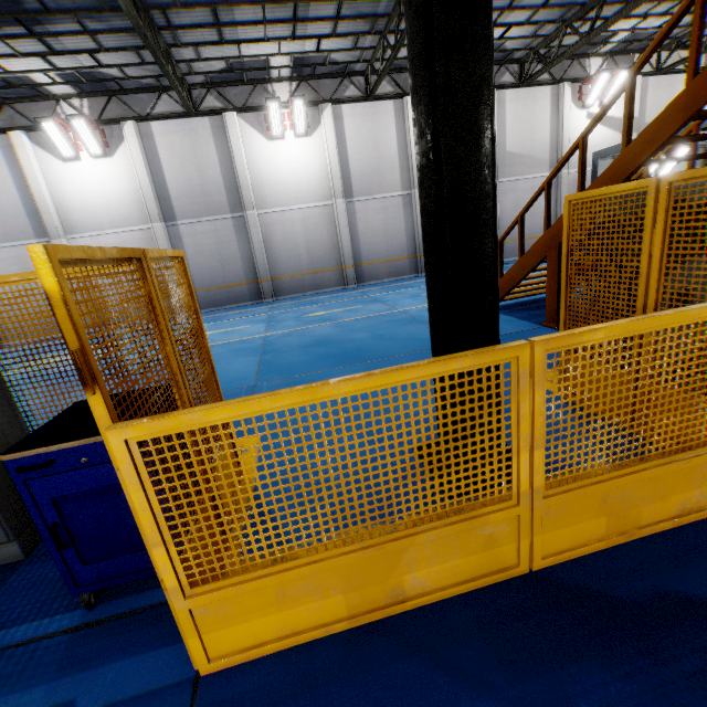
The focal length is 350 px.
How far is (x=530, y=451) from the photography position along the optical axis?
1.98m

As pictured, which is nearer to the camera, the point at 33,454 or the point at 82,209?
the point at 33,454

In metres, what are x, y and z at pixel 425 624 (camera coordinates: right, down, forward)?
(0.41, 1.53, 1.99)

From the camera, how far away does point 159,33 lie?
11.1m

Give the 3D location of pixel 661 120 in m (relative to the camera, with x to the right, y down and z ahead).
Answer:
(3.82, -2.89, 4.39)

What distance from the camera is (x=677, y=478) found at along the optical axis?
7.46 ft

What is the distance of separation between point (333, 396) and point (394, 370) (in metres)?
0.31

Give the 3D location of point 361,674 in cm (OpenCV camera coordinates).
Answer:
(4, 164, 181)

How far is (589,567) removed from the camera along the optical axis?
2.18m

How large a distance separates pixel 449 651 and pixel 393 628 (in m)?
0.31

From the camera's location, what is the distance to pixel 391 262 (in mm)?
17969

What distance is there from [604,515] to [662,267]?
2.09 m

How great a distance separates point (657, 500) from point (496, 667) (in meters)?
1.50

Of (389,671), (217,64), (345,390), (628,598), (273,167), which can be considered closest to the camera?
(345,390)

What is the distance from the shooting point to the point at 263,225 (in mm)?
16359

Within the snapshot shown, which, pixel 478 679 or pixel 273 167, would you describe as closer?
pixel 478 679

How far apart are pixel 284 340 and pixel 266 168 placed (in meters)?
10.7

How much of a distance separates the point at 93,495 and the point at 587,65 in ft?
82.0

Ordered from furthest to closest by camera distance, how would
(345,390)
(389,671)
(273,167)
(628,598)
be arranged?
(273,167), (628,598), (389,671), (345,390)

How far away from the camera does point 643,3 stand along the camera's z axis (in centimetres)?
1131

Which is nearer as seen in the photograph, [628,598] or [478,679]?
[478,679]

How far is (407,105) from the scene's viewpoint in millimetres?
16000

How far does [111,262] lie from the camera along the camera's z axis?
6.02ft
